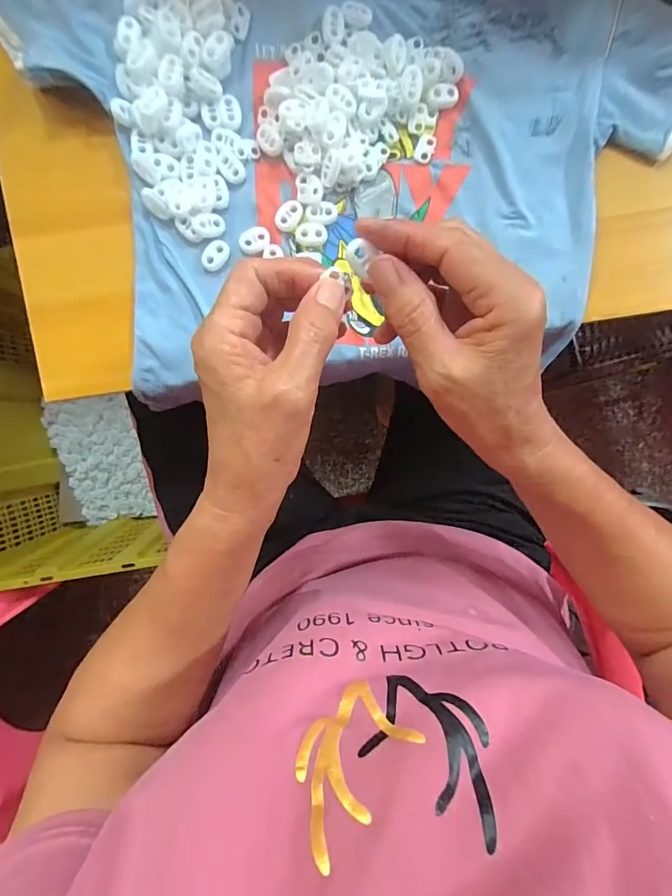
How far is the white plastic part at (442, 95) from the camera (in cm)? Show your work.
Endpoints: (425, 97), (458, 97)
True size ≈ 2.3 cm
Size in pixels = 458 - 425 = 33 px
Focal length ≈ 430 px
Depth = focal length × true size / size in pixels = 430 × 2.3 / 33 = 30.0 cm
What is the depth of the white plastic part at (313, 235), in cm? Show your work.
Endpoints: (294, 235), (327, 235)
True size ≈ 2.4 cm
Size in pixels = 327 - 294 = 33 px
Depth = focal length × true size / size in pixels = 430 × 2.4 / 33 = 31.3 cm
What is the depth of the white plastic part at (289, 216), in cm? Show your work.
Endpoints: (289, 200), (289, 233)
True size ≈ 2.4 cm
Size in pixels = 233 - 200 = 33 px
Depth = focal length × true size / size in pixels = 430 × 2.4 / 33 = 31.3 cm
